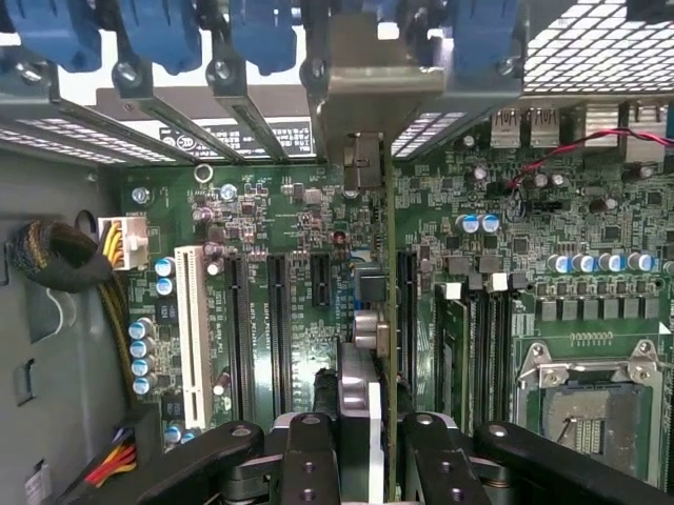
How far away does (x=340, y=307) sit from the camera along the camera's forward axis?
0.204m

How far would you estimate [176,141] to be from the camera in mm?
144

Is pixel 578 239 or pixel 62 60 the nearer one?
pixel 62 60

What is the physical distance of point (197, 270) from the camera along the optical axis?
190mm

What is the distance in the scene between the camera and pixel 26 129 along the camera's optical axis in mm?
111

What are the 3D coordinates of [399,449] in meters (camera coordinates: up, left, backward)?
(-0.050, -0.016, -0.107)

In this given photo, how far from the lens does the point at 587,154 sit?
0.187 metres

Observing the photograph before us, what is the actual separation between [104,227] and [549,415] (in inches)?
9.02

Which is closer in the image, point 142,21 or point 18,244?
point 142,21

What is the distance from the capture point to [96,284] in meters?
0.154

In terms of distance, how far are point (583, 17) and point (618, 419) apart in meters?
0.200

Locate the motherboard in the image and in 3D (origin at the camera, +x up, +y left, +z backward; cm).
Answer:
(527, 221), at (1.8, -9.3, -20.2)

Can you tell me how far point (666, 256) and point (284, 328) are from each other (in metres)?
0.192

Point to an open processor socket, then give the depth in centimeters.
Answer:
[591,404], 20.9 centimeters

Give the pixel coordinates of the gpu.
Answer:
[388,316]

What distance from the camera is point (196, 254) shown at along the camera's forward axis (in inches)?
7.45

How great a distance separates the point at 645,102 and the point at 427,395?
160 millimetres

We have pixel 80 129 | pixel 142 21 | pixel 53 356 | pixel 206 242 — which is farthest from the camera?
pixel 206 242

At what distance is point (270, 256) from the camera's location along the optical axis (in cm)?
19.5

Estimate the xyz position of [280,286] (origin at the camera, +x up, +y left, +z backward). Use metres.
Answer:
(-0.014, 0.026, -0.198)
